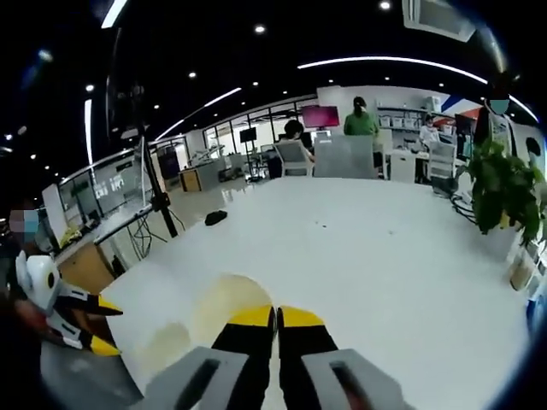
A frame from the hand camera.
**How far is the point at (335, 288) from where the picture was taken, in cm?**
Around 30.8 cm.

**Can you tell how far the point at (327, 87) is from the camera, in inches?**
Around 141.9 in.

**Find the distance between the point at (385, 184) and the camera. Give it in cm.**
Around 78.2 cm.

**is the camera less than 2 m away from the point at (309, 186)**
Yes.

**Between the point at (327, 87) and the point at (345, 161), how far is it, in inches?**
Around 155.6 in.

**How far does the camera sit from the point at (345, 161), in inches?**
Around 46.1 in.

